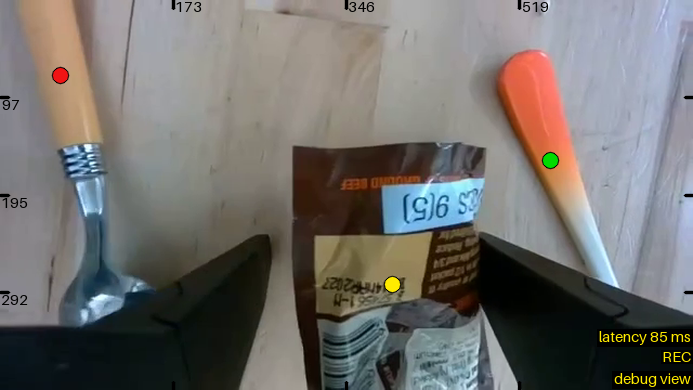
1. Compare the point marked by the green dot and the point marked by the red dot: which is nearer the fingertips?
the point marked by the green dot
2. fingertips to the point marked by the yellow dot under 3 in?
yes
